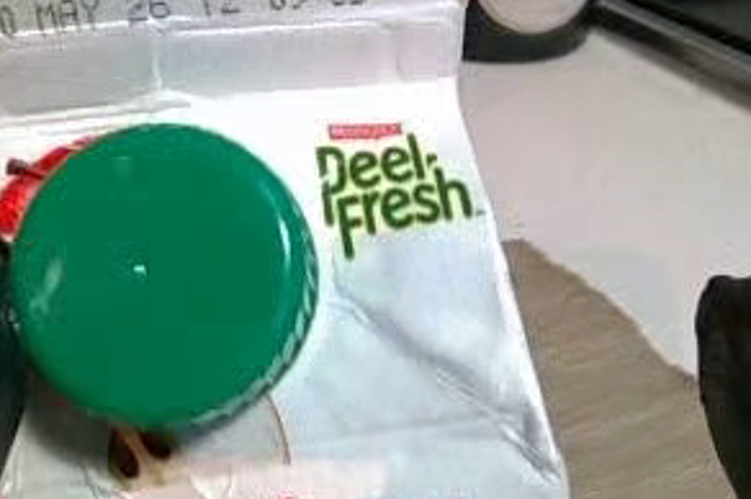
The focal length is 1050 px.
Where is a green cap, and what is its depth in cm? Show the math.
Location: (160, 258)
Endpoints: (15, 303), (311, 248)
Apparent size = sqrt((311 - 15)^2 + (303 - 248)^2) = 301 px
Physical size: about 2.6 cm
Distance from the camera = focal length * physical size / apparent size = 1050 * 2.6 / 301 = 9.1 cm
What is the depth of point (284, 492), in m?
0.098
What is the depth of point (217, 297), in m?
0.091
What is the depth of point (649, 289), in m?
0.285
